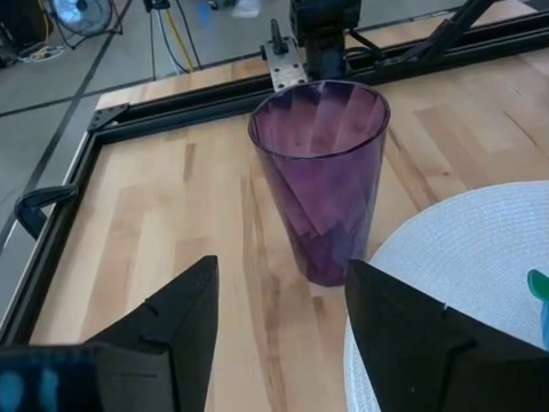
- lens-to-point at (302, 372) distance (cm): 28.1
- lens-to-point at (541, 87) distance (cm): 47.8
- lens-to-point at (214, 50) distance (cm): 290.7
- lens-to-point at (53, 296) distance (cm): 37.0
